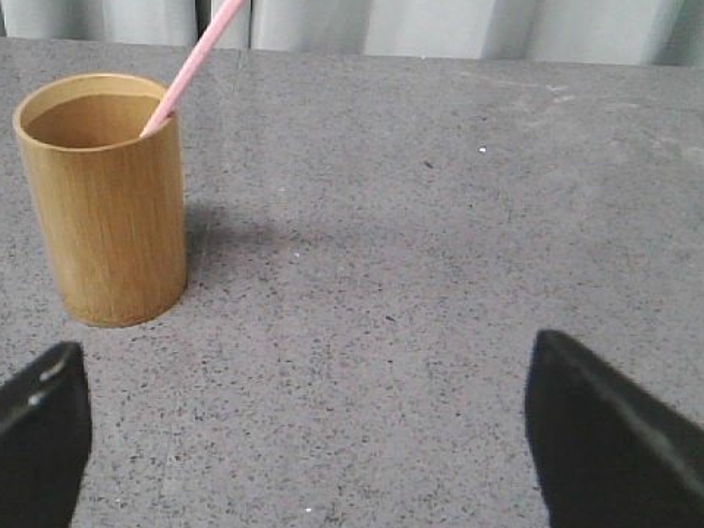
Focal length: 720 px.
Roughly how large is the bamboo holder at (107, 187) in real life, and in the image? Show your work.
Real span ≈ 14.5 cm
Opposite edges: (83, 75), (144, 320)
Span in pixels = sqrt((144 - 83)^2 + (320 - 75)^2) = 252 px
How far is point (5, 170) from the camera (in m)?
0.55
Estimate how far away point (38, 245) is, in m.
0.48
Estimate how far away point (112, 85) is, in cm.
40.9
